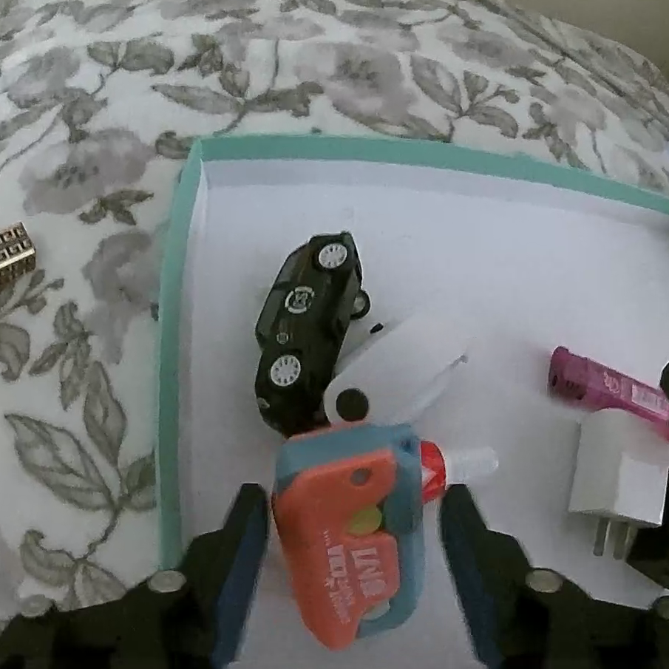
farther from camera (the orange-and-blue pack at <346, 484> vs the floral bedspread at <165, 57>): floral bedspread
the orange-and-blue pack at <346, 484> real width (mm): 37
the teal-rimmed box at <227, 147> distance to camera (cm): 16.7
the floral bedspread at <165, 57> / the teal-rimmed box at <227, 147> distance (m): 0.128
